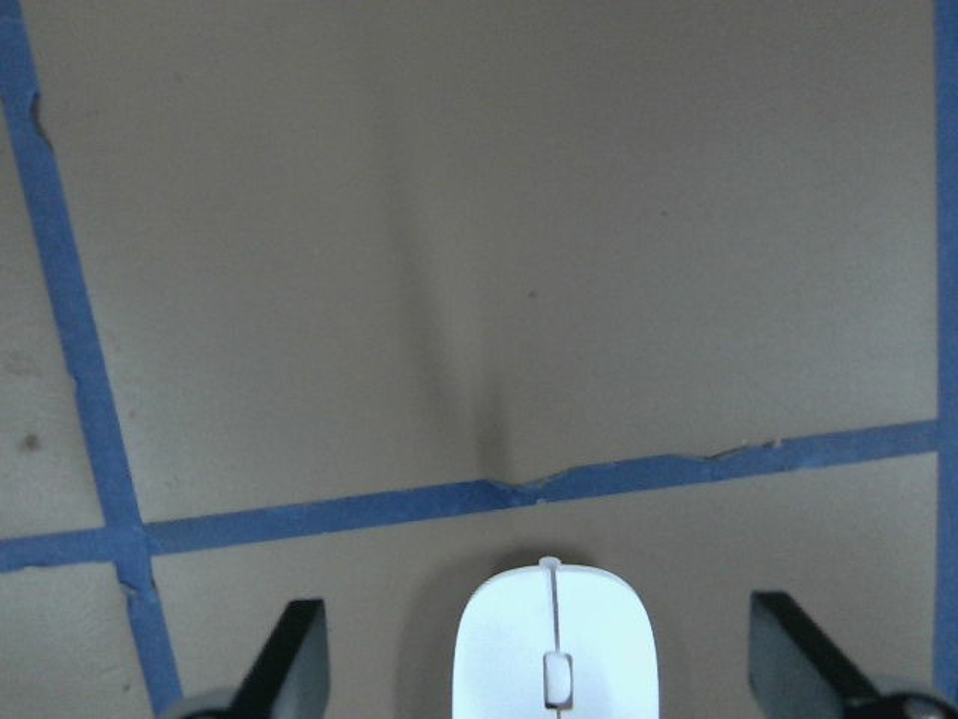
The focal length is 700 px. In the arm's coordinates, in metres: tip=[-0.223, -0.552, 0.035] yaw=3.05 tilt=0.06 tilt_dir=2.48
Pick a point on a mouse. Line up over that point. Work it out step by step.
Mouse: at (554, 646)
Spot straight below the gripper: (515, 537)
Offset right in the image ≈ 0.009 m
Offset up in the image ≈ -0.023 m
Image right, in the arm's axes = (cos(yaw), sin(yaw)) = (cos(3.05), sin(3.05)) = (-0.996, 0.091)
Image up, in the arm's axes = (-sin(yaw), cos(yaw)) = (-0.091, -0.996)
Move = offset right × image right + offset up × image up = 0.009 × (-0.996, 0.091) + (-0.023) × (-0.091, -0.996) = (-0.007, 0.024) m
Target = tip + move = (-0.223, -0.552) + (-0.007, 0.024) = (-0.230, -0.528) m
Length of the move = √((-0.007)² + 0.024²) = 0.025 m
Lined up before moving (within 0.02 m)? 0.025 ≥ 0.02, so no
